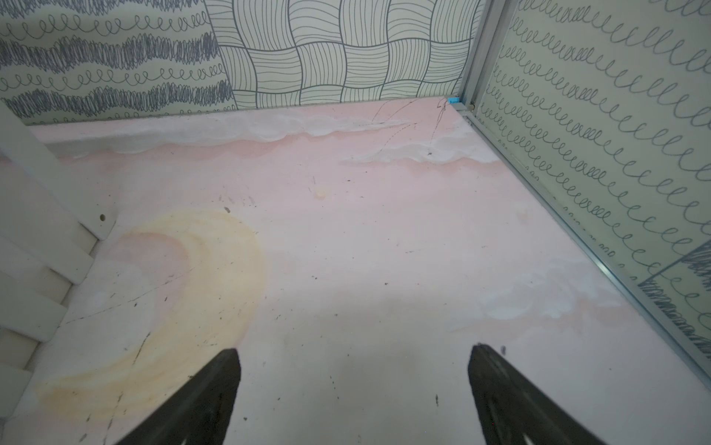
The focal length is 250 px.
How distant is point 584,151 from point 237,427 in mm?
401

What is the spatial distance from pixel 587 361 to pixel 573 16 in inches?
13.05

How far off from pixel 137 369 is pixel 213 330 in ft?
0.145

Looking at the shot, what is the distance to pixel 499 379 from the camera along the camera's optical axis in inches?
3.03

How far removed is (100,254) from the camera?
20.6 cm

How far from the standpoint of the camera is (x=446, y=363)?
0.159m

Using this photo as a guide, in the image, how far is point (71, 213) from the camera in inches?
7.57

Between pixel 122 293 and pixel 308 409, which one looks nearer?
pixel 308 409

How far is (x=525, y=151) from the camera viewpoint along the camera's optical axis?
363 millimetres

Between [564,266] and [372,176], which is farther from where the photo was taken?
[372,176]

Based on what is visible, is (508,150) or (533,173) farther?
(508,150)

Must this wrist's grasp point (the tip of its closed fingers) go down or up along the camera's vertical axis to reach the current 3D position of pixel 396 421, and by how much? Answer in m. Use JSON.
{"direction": "down", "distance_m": 0.056}

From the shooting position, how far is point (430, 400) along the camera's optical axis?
146 millimetres

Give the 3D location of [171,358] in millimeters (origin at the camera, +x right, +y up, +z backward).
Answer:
(-115, -84, -158)

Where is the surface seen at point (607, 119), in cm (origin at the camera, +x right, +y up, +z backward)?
(26.4, 9.5, -25.6)

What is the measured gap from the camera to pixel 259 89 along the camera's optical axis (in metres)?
0.385

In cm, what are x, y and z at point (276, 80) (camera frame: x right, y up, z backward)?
(-11.5, 19.6, -38.1)

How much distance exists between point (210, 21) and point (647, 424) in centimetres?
52.1

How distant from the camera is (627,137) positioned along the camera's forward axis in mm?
242

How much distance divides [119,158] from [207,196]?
0.447 ft

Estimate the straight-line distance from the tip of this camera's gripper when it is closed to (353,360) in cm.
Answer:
7.3

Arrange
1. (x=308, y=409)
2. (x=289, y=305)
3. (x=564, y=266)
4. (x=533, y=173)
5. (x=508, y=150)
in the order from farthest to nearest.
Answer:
(x=508, y=150) > (x=533, y=173) > (x=564, y=266) > (x=289, y=305) > (x=308, y=409)

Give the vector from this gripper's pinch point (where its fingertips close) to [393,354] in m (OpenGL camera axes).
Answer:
(0.027, -0.032, -0.066)

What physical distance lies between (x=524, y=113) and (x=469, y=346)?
1.107 ft

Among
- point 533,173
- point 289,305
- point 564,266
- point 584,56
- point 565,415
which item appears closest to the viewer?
point 565,415

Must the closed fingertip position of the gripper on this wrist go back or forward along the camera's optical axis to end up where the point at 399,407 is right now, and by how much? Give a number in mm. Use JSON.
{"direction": "forward", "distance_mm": 49}

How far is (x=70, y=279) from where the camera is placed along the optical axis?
182 mm
